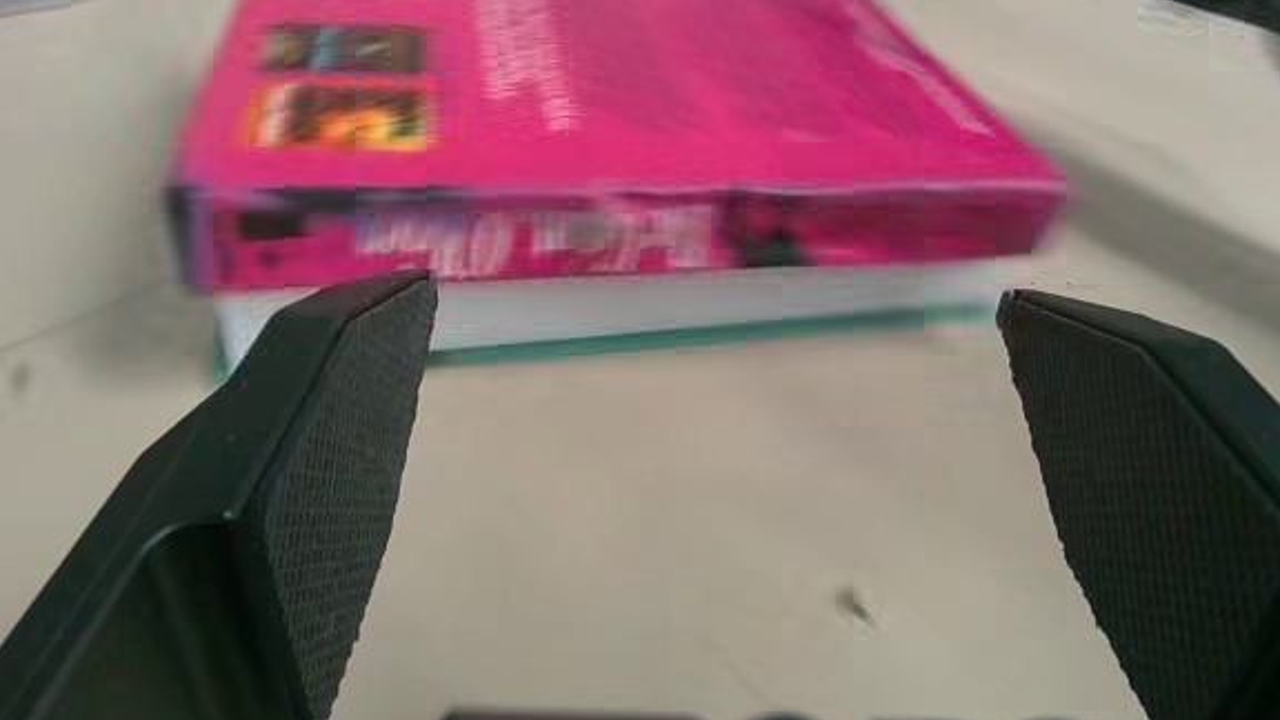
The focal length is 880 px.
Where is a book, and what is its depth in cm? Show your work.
Position in the image: (618, 150)
Edge pixels: (179, 154), (1010, 130)
Apparent size = √((1010 - 179)² + (154 - 130)²) = 831 px
Real size ≈ 22.6 cm
Distance = focal length × real size / apparent size = 880 × 22.6 / 831 = 23.9 cm
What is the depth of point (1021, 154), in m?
0.254
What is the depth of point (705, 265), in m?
0.230
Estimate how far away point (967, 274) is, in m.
0.281
